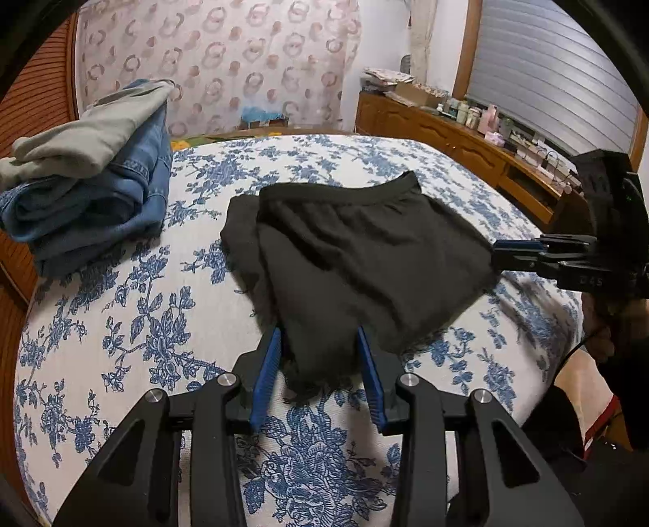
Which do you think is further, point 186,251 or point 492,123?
point 492,123

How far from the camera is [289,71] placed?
1.527 m

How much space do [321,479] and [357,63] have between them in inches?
99.41

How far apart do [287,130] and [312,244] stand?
1.469 meters

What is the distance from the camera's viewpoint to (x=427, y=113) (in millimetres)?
1300

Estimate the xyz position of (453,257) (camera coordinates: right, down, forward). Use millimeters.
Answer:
(103, -12, 170)

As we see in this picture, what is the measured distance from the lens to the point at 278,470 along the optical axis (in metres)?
0.087

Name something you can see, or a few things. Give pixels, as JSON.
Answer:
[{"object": "stacked jeans", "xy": [101, 202]}]

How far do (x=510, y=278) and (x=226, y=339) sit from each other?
0.258 metres

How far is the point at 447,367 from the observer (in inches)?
5.23

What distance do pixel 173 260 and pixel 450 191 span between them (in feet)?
1.147

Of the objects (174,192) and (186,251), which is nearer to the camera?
(186,251)

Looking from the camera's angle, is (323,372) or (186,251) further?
(186,251)

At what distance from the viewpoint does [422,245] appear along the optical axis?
165 mm

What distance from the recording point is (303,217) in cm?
16.1

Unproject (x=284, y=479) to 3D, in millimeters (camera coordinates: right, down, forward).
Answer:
(-15, 94, 85)

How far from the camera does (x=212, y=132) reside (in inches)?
66.17

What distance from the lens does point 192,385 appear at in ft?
0.359
